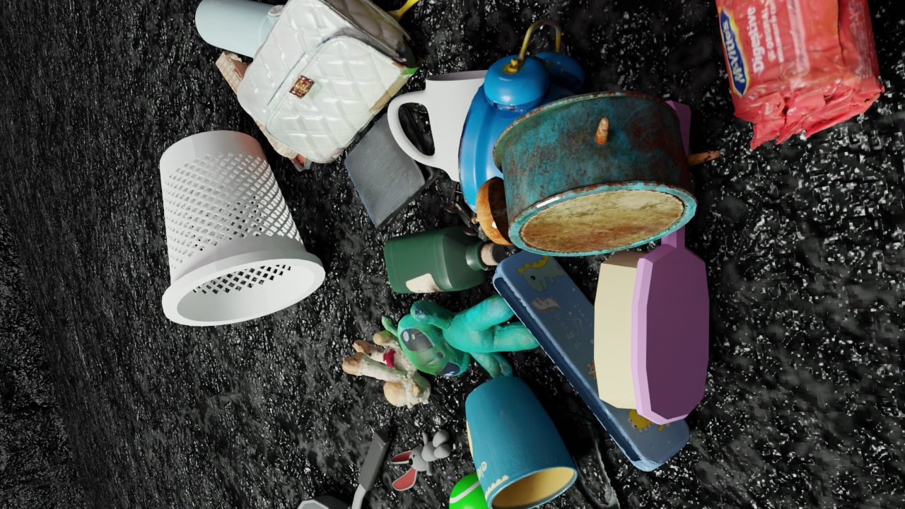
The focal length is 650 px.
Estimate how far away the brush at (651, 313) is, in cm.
47.6
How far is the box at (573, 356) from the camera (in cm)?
53.9
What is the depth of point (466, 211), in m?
0.587
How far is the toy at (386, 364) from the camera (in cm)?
74.4
